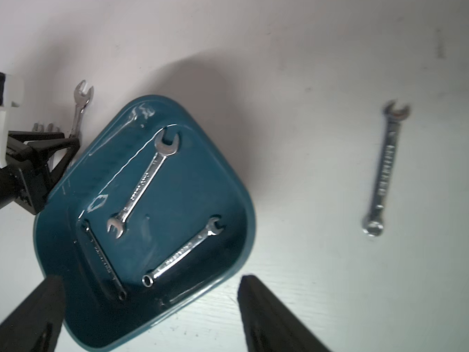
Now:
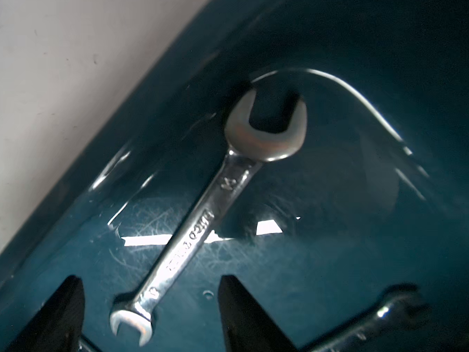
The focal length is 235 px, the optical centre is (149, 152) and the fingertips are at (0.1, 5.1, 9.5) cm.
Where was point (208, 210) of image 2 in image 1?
[147, 172]
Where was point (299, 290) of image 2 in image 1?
[180, 216]
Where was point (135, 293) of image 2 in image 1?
[119, 212]
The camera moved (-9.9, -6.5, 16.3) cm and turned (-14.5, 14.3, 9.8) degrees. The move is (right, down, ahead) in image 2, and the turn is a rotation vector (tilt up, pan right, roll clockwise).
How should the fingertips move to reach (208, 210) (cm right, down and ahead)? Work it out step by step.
Match in image 1: (147, 172)
Lens distortion: small
Corrected for the turn = (147, 172) rotated by (14.5, -14.3, -9.8) degrees = (85, 117)
Parallax in x = 85 - 208 = -123 px
Pixels from centre = 85 - 149 = -64 px
Depth = (focal length * move right - pixels from centre * move ahead) / parallax = (235 * (-9.9) - (-64) * 16.3) / (-123) = (-2326.5 - (-1043.2)) / (-123) = -1283.3 / (-123) = 10.4 cm
Right of the camera: about 2.6 cm
Down from the camera: about 2.4 cm
Offset = (right, down, depth) - fingertips = (2.6, 2.4, 10.4) - (0.1, 5.1, 9.5) = (2.5, -2.7, 0.9) cm
Would the fingertips close on that exact spot? no
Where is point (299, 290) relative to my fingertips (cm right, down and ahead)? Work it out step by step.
Match in image 1: (180, 216)
Lens distortion: small
Corrected for the turn = (180, 216) rotated by (14.5, -14.3, -9.8) degrees = (126, 154)
Parallax in x = 126 - 299 = -173 px
Pixels from centre = 126 - 149 = -23 px
Depth = (focal length * move right - pixels from centre * move ahead) / parallax = (235 * (-9.9) - (-23) * 16.3) / (-173) = (-2326.5 - (-374.9)) / (-173) = -1951.6 / (-173) = 11.3 cm
Right of the camera: about 7.3 cm
Down from the camera: about 6.2 cm
Offset = (right, down, depth) - fingertips = (7.3, 6.2, 11.3) - (0.1, 5.1, 9.5) = (7.2, 1.1, 1.8) cm
Would the fingertips close on that exact spot? no
